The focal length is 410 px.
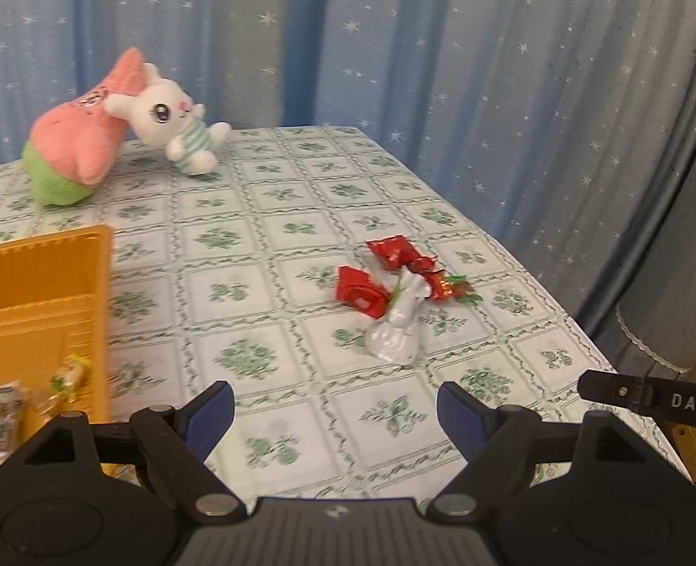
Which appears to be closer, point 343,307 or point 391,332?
point 391,332

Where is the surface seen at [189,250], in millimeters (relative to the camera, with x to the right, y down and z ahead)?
(-178, -37, 432)

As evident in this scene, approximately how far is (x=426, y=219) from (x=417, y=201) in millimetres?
46

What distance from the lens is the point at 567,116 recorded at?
94.2cm

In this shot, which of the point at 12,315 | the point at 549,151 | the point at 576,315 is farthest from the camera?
the point at 576,315

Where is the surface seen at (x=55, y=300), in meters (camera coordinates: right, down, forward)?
(-0.303, 0.017, 0.344)

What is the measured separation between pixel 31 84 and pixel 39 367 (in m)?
0.766

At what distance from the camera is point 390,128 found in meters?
0.918

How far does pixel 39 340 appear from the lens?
0.304m

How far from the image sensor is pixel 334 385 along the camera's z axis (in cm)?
33.3

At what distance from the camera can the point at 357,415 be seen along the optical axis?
1.029 ft

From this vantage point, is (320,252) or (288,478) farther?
(320,252)

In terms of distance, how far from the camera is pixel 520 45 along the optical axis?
74.0cm

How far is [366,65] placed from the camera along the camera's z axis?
0.780 m

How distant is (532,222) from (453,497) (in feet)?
4.212

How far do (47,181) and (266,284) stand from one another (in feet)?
1.103

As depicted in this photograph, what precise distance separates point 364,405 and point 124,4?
0.838 m

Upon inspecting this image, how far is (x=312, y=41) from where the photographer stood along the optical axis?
744 mm

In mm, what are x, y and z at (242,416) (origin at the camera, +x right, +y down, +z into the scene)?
(-82, 103, 297)

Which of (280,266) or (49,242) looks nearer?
(49,242)

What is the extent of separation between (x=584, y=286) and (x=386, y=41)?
1.006m

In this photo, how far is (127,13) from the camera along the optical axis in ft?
1.952

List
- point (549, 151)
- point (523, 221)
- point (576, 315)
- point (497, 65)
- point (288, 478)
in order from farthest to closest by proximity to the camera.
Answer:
point (576, 315), point (523, 221), point (549, 151), point (497, 65), point (288, 478)
